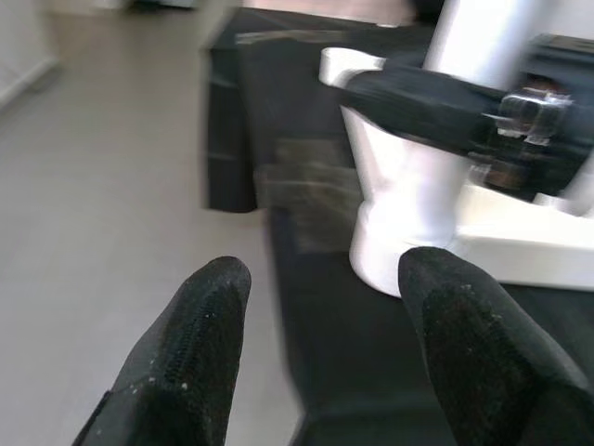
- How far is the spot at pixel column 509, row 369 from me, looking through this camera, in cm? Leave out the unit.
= 6.0
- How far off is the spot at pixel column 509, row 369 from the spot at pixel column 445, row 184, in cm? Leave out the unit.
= 15.6
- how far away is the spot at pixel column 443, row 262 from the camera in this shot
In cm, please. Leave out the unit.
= 8.7
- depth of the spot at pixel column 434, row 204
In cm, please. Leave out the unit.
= 21.4
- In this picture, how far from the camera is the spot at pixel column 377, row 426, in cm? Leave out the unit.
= 18.8
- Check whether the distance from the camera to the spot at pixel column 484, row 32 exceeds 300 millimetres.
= No
